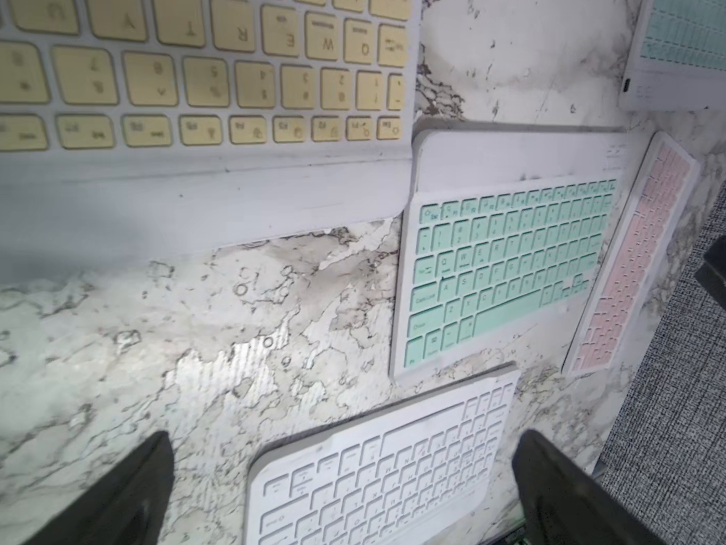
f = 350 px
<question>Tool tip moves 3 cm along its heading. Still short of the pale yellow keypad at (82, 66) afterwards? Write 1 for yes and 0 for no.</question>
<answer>1</answer>
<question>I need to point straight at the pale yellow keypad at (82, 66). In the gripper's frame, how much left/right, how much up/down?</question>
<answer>7.6 cm left, 8.7 cm up</answer>
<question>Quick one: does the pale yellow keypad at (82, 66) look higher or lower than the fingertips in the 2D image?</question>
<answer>higher</answer>
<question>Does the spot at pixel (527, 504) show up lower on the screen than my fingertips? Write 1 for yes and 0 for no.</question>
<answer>1</answer>
